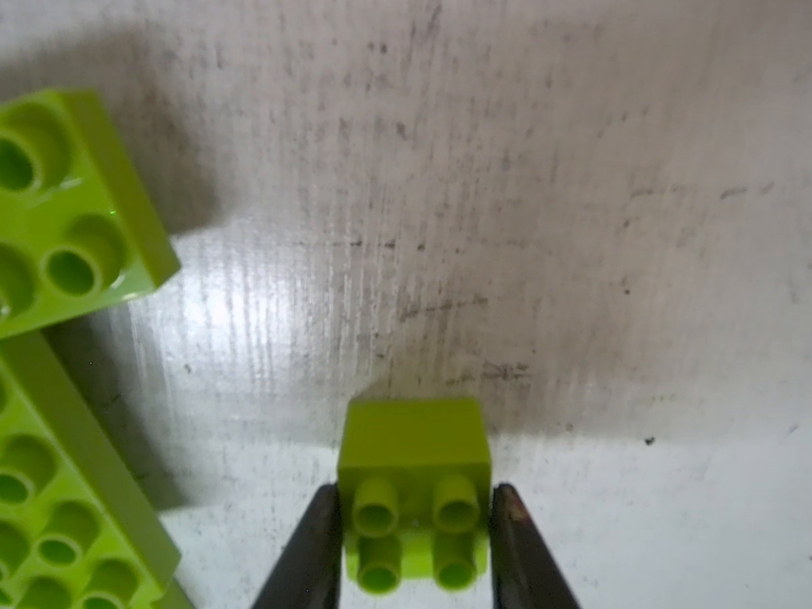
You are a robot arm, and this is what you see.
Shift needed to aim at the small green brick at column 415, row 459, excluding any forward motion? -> 0.1 in to the left / 0.6 in up
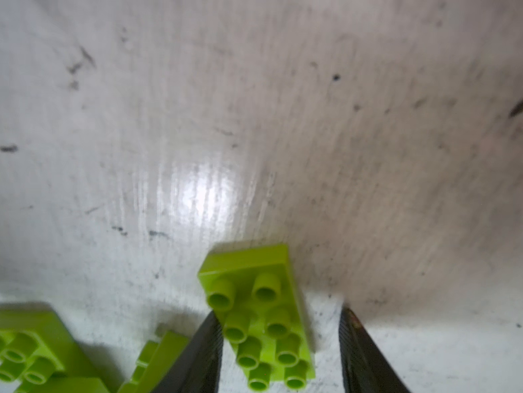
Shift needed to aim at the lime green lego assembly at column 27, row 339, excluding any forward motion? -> 4.4 in to the left / 0.3 in down
